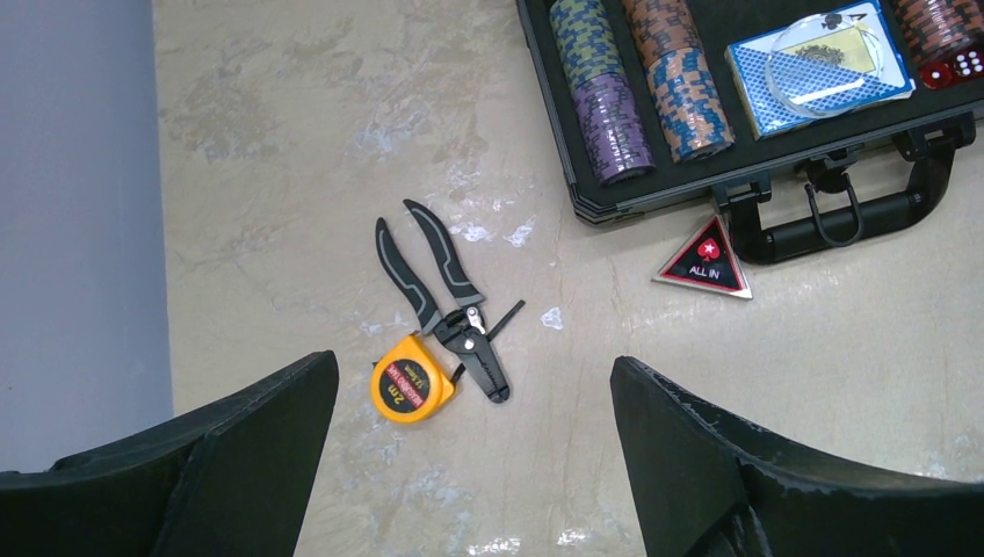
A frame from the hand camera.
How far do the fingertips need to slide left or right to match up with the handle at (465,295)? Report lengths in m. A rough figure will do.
left: 0.02 m
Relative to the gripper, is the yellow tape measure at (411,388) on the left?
yes
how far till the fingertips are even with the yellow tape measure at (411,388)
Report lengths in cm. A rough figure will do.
about 11 cm
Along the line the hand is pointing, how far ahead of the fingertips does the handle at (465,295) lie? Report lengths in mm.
about 169 mm
